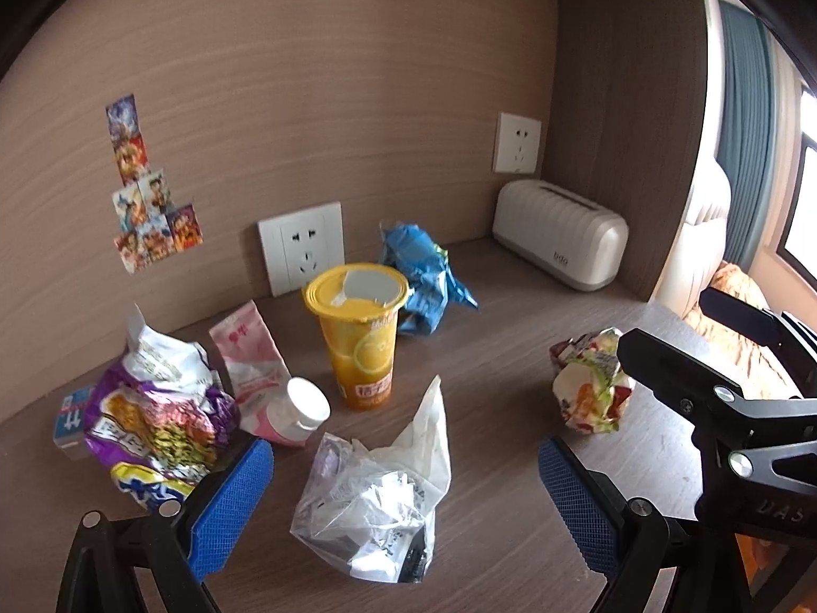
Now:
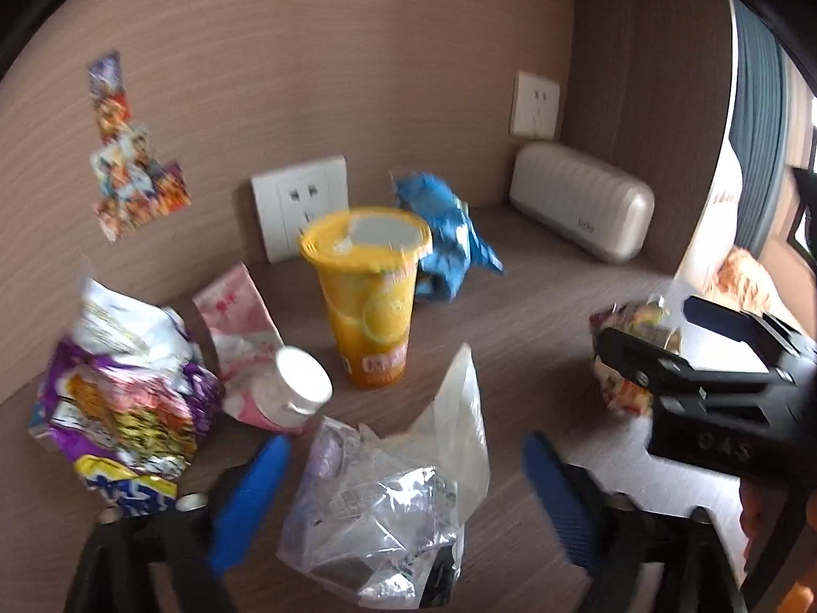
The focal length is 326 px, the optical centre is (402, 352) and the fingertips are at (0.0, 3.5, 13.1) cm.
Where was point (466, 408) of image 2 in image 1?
[433, 426]
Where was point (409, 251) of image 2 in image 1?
[390, 304]
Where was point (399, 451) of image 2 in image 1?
[382, 460]
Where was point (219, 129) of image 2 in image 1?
[227, 176]
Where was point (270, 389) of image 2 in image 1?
[281, 410]
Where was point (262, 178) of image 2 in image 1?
[267, 222]
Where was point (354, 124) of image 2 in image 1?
[349, 170]
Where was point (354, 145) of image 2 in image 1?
[348, 190]
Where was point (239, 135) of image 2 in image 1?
[245, 182]
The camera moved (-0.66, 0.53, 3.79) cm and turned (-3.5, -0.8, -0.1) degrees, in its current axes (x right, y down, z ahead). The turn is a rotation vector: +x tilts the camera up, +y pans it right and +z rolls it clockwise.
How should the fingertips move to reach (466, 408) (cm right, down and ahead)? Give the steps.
In image 1: (433, 426)
Lens distortion: small
Corrected for the turn = (433, 426) rotated by (3.5, 0.8, 0.1) degrees = (437, 405)
Parallax in x = 437 - 466 = -29 px
Pixels from centre = 437 - 402 = 35 px
Depth = (focal length * move right - pixels from centre * move ahead) / parallax = (326 * (-0.66) - 35 * 3.79) / (-29) = (-215.16 - 132.65) / (-29) = -347.81 / (-29) = 12.0 cm
Right of the camera = (x - centre x) * depth / focal length = (466 - 402) * 12.0 / 326 = 2.4 cm
Down from the camera = (y - centre y) * depth / focal length = (408 - 352) * 12.0 / 326 = 2.1 cm
Offset = (right, down, depth) - fingertips = (2.4, 2.1, 12.0) - (0.0, 3.5, 13.1) = (2.4, -1.4, -1.1) cm
Between the fingers? maybe
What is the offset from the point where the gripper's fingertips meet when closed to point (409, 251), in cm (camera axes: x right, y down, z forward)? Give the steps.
In image 1: (390, 304)
Lens distortion: too large to triangulate
Estimated depth ~ 12.5 cm
Right of the camera = (x - centre x) * depth / focal length = (409 - 402) * 12.5 / 326 = 0.3 cm
Down from the camera = (y - centre y) * depth / focal length = (251 - 352) * 12.5 / 326 = -3.9 cm
Offset = (right, down, depth) - fingertips = (0.3, -3.9, 12.5) - (0.0, 3.5, 13.1) = (0.3, -7.4, -0.6) cm
Between the fingers? no
